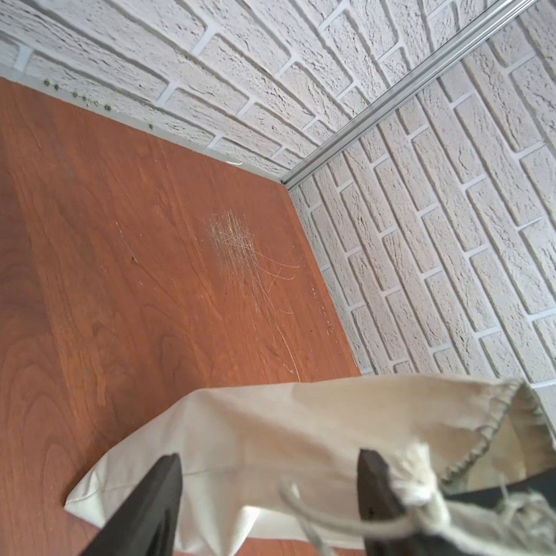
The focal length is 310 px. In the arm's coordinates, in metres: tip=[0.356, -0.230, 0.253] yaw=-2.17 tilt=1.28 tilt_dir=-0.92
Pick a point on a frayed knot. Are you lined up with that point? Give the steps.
Frayed knot: at (418, 474)
Spot straight below the gripper: (30, 515)
Gap right in the image ≈ 0.009 m
Gap up in the image ≈ -0.006 m (as if seen from straight overhead; perspective puts the point's pixel above the landing spot)
Image right, in the arm's axes = (cos(yaw), sin(yaw)) = (cos(-2.17), sin(-2.17)) = (-0.564, -0.826)
Image up, in the arm's axes = (-sin(yaw), cos(yaw)) = (0.826, -0.564)
Move = gap right × image right + gap up × image up = 0.009 × (-0.564, -0.826) + (-0.006) × (0.826, -0.564) = (-0.010, -0.004) m
Goal = tip + move = (0.356, -0.230) + (-0.010, -0.004) = (0.346, -0.234) m
Length of the move = √((-0.010)² + (-0.004)²) = 0.011 m
Lined up (within 0.02 m)? 0.011 < 0.02, so yes
